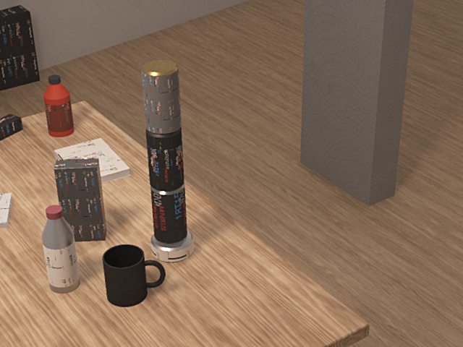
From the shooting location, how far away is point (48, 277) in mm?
1548

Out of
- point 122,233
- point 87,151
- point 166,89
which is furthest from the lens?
point 87,151

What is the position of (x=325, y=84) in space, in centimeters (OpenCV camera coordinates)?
(37.6, -35.5, 328.2)

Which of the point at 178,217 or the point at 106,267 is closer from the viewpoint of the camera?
the point at 106,267

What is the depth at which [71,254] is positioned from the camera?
1521 millimetres

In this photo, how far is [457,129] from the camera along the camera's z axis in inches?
151.82

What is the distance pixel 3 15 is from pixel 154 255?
113.63 inches

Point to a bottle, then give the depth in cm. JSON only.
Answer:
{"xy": [58, 108], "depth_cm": 206.1}

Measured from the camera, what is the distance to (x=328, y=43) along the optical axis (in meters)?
3.190

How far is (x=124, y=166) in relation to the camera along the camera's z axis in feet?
6.316

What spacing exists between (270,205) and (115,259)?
5.926 feet

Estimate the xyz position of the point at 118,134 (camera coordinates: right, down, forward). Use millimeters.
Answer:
(-289, -99, 2108)

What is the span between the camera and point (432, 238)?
3088 millimetres

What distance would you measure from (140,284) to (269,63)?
10.503 feet

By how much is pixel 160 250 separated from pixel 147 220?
0.519ft

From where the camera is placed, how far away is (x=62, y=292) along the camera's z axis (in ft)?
5.081

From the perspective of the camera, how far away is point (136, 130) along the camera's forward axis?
3.897m

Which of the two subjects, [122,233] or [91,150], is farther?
[91,150]
